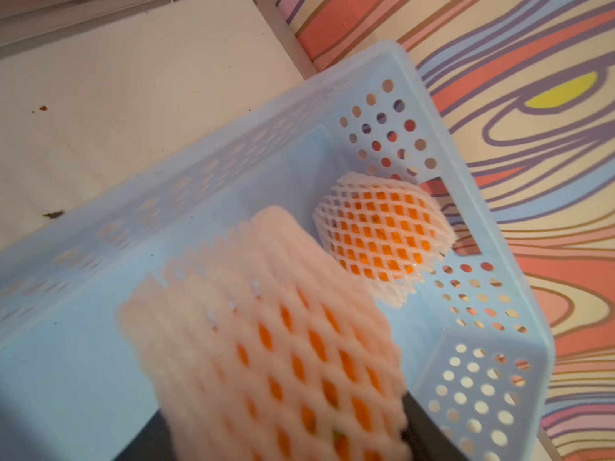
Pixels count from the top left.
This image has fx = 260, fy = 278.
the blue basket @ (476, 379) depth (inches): 8.8
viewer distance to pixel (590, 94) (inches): 6.8
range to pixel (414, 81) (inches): 6.8
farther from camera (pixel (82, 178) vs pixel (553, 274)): pixel (553, 274)
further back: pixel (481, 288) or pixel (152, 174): pixel (481, 288)
